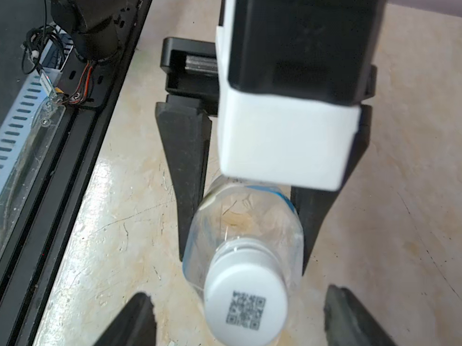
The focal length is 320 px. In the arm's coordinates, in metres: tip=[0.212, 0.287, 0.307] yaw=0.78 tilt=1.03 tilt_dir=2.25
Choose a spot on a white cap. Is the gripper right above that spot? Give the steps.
White cap: at (246, 297)
Going straight down, the gripper lands at: (235, 310)
Error right in the picture ≈ 0.004 m
Error up in the picture ≈ 0.004 m
Picture right, in the arm's axes = (cos(yaw), sin(yaw)) = (cos(0.78), sin(0.78)) = (0.711, 0.703)
Picture up, in the arm's axes = (-sin(yaw), cos(yaw)) = (-0.703, 0.711)
Move = error right × picture right + error up × picture up = 0.004 × (0.711, 0.703) + 0.004 × (-0.703, 0.711) = (0.000, 0.006) m
Target = tip + move = (0.212, 0.287) + (0.000, 0.006) = (0.212, 0.293) m
Distance to move = √(0.000² + 0.006²) = 0.006 m
Lined up (within 0.02 m)? 0.006 < 0.02, so yes
